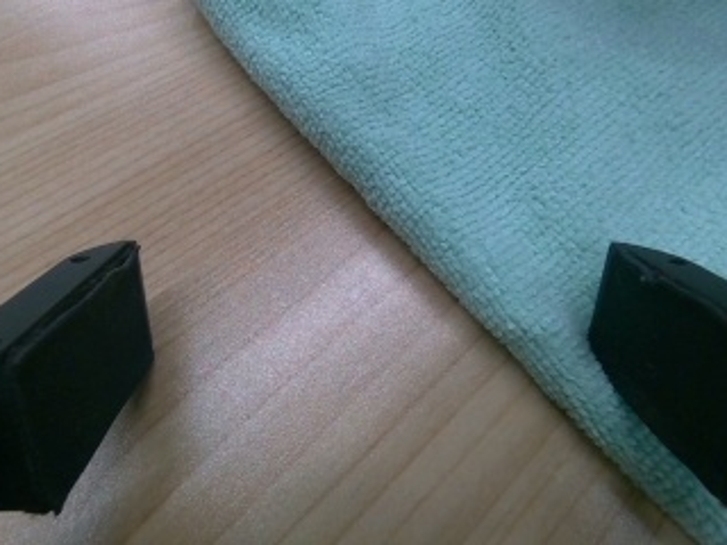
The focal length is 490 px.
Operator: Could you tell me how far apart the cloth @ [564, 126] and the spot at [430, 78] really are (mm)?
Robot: 32 millimetres.
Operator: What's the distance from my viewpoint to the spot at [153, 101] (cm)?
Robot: 12.1 centimetres.
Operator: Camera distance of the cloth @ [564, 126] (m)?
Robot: 0.112 metres.
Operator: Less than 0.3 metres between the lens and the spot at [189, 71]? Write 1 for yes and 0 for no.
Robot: 1
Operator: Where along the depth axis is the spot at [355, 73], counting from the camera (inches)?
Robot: 4.3 inches.
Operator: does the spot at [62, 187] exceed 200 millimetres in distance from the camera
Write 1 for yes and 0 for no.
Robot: 0
